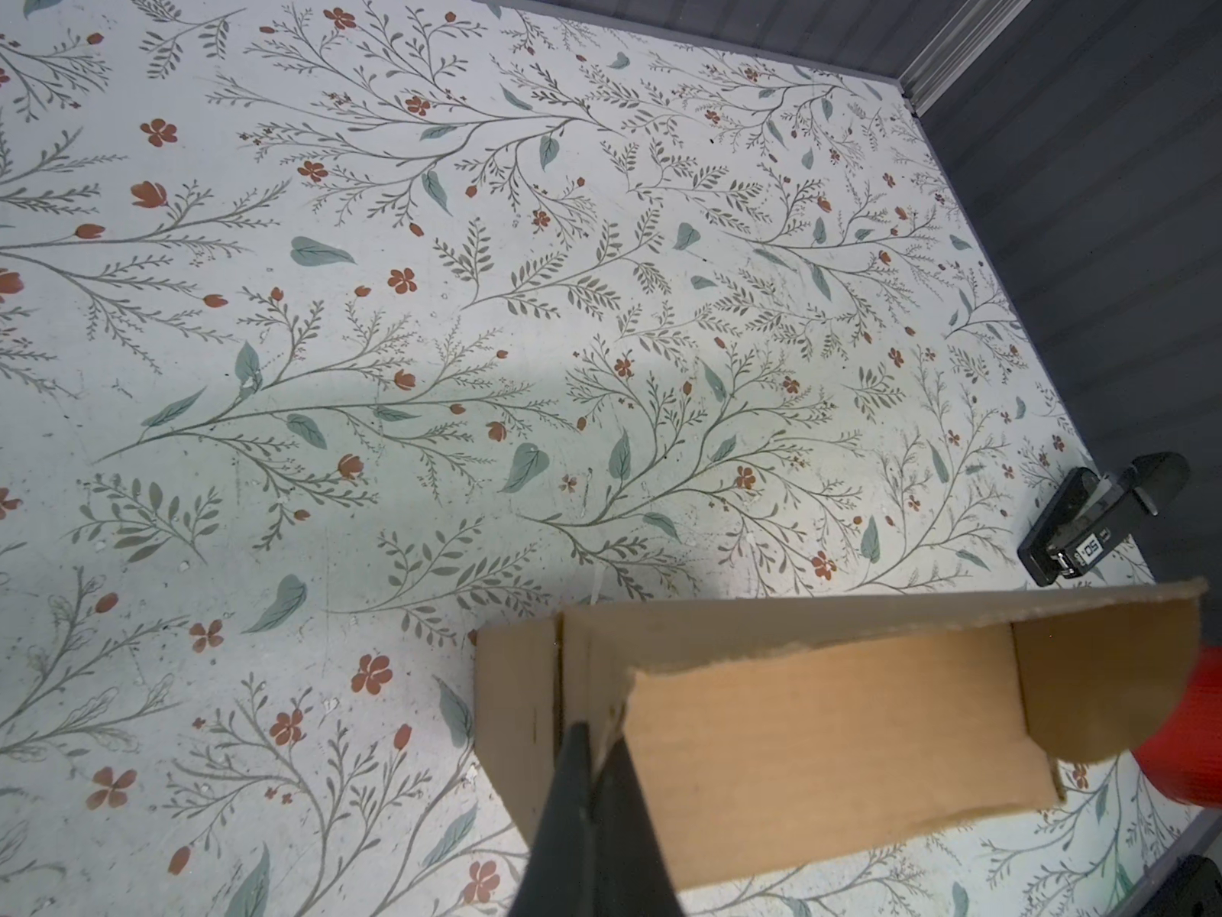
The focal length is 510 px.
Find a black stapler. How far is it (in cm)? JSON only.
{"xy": [1092, 513], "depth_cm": 40.8}
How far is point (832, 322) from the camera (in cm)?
42.3
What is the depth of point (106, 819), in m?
0.187
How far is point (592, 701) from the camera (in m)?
0.087
